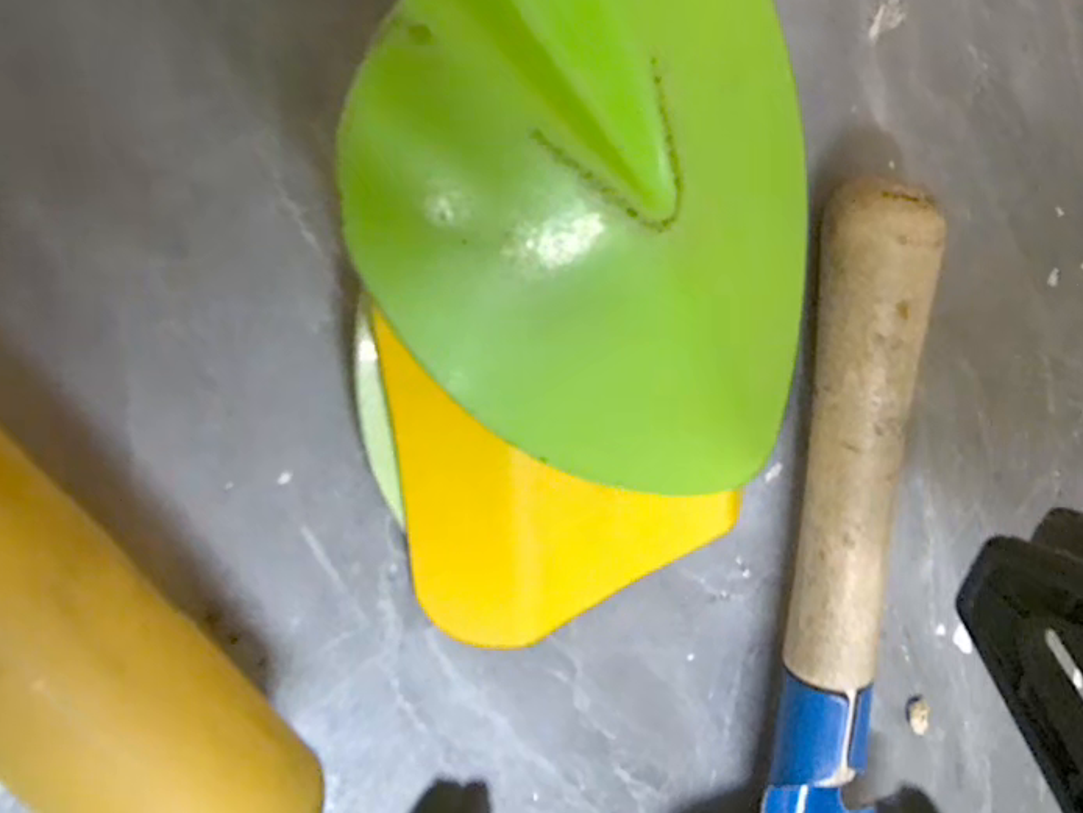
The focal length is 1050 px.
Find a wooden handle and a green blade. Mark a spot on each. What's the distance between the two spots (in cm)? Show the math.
Wooden handle: at (884, 220), depth ~ 18.5 cm
Green blade: at (571, 130), depth ~ 13.1 cm
Gap in the image plane ~ 5.2 cm
Depth gap = 18.5 - 13.1 = 5.4 cm
Distance = sqrt(gap in the image plane**2 + depth gap**2) = sqrt(5.2**2 + 5.4**2) = 7.5 cm
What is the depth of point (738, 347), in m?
0.17
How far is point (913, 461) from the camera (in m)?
0.23
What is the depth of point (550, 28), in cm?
13.0
